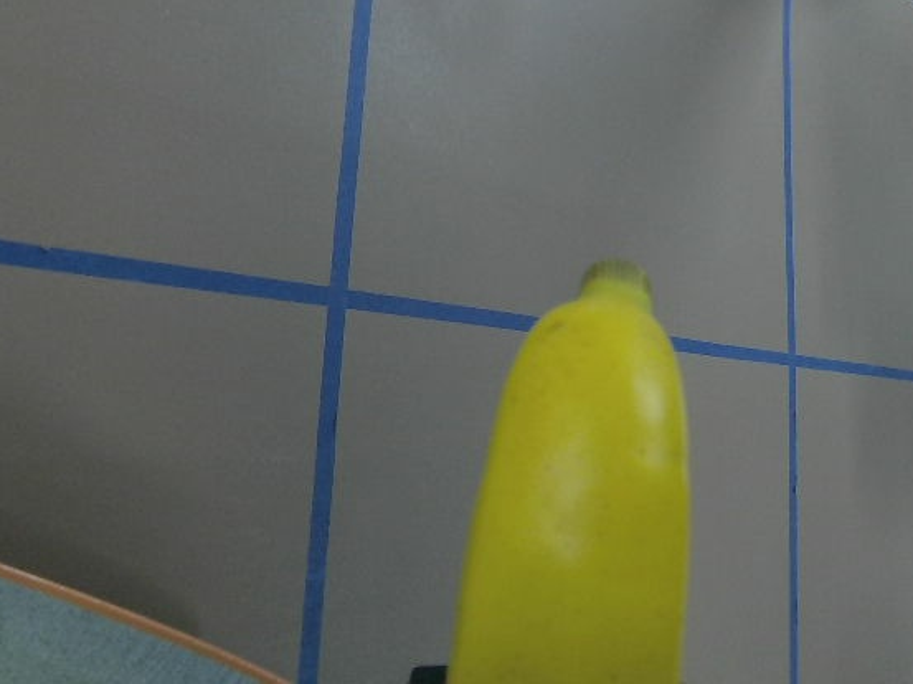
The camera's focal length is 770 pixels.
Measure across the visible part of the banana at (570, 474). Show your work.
True span ≈ 3.3 cm
Opposite edges: (486, 468), (687, 483)
Span in pixels = √((687 − 486)² + (483 − 468)²) = 202 px
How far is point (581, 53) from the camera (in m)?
0.528
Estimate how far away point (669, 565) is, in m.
0.116
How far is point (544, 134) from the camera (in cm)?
50.1
